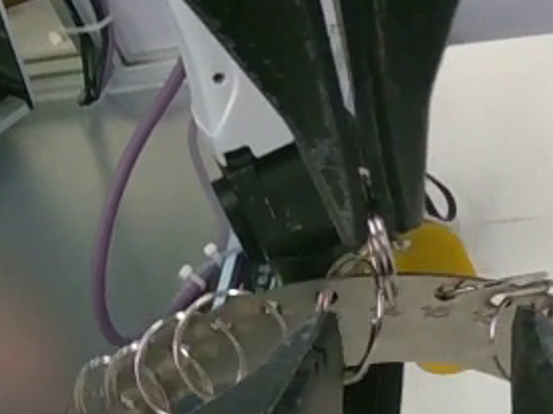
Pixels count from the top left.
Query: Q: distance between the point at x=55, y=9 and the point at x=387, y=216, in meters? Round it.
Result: About 0.68 m, straight-line.
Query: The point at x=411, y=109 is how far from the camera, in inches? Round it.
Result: 5 in or so.
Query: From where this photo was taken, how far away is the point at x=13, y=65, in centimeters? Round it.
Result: About 77 cm.
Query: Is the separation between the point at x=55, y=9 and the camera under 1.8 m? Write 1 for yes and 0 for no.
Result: 1
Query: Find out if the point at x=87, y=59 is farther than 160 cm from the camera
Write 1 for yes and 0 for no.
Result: 0
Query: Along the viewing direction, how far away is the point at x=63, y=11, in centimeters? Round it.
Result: 78 cm from the camera.
